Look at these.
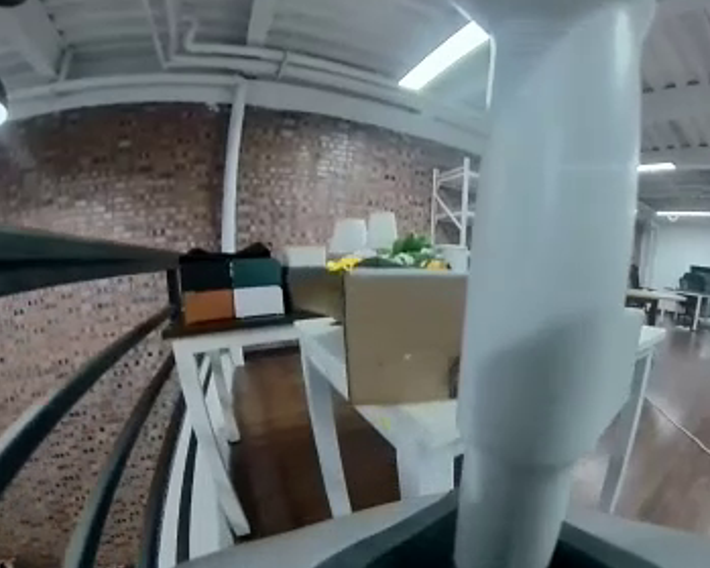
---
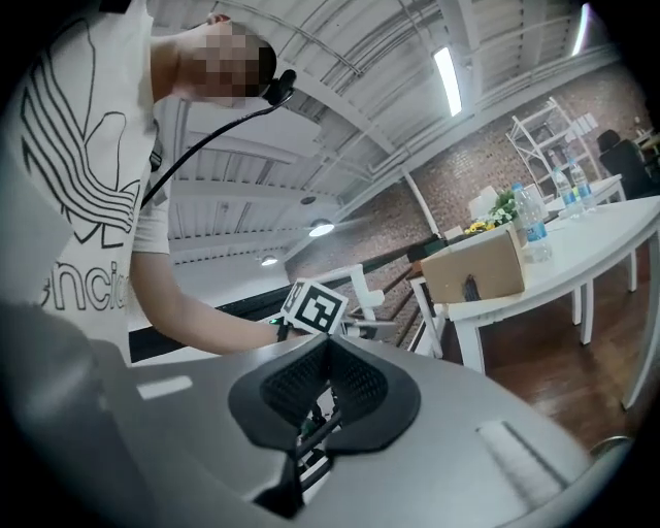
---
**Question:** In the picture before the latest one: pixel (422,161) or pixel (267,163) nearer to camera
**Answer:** pixel (267,163)

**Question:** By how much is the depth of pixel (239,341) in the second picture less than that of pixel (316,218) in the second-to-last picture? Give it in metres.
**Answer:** 2.78 m

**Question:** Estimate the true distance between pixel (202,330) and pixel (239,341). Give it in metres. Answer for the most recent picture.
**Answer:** 0.07 m

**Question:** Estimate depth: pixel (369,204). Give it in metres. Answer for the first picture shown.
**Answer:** 3.17 m

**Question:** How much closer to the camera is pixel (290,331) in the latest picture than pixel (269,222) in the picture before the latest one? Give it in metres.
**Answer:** 2.66 m

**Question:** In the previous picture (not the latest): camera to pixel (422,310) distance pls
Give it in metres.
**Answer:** 0.29 m

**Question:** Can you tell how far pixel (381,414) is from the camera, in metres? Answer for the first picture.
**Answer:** 0.29 m

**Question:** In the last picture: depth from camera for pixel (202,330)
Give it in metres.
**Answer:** 0.22 m

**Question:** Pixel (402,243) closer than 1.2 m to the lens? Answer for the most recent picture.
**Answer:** no

